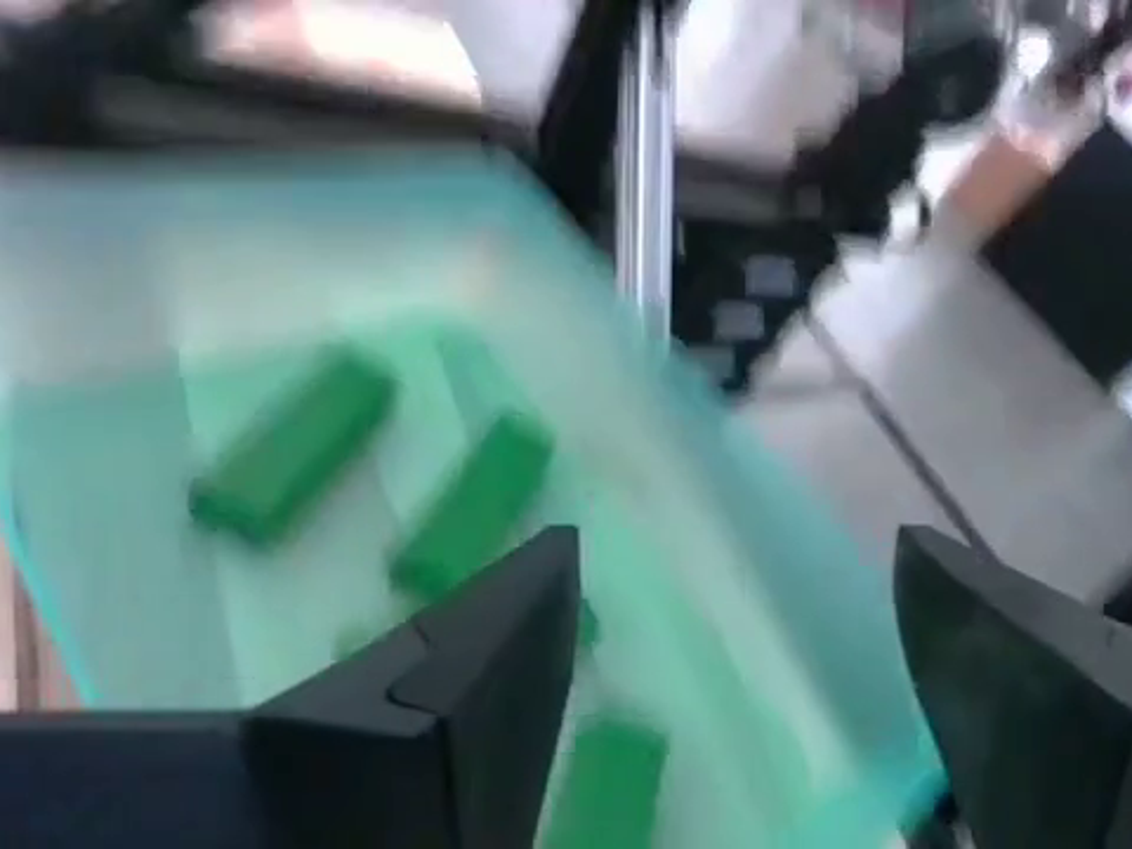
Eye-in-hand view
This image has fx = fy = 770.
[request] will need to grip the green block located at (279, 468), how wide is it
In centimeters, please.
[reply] 3.0 cm
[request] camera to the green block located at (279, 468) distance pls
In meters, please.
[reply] 0.232 m
